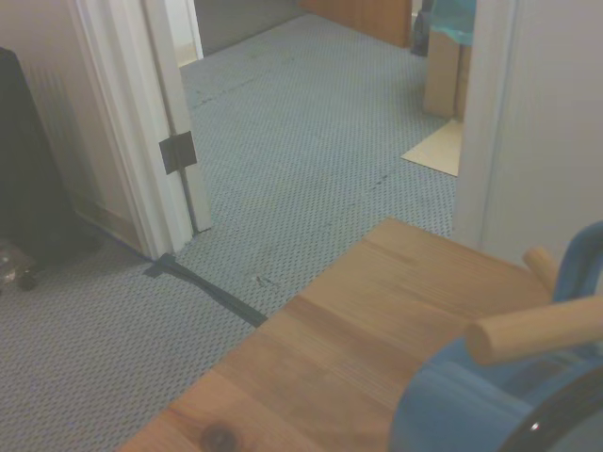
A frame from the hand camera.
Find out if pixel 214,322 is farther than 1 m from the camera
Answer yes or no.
Yes.
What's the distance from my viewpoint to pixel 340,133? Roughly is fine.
2.3 m.
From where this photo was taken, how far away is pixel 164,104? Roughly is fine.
1.5 m.
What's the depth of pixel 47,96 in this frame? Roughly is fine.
1.7 m.
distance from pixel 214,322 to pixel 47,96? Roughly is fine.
0.8 m.
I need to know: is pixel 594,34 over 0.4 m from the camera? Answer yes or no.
Yes.
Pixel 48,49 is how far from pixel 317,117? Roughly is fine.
1.2 m.
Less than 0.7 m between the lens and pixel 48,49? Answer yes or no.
No.
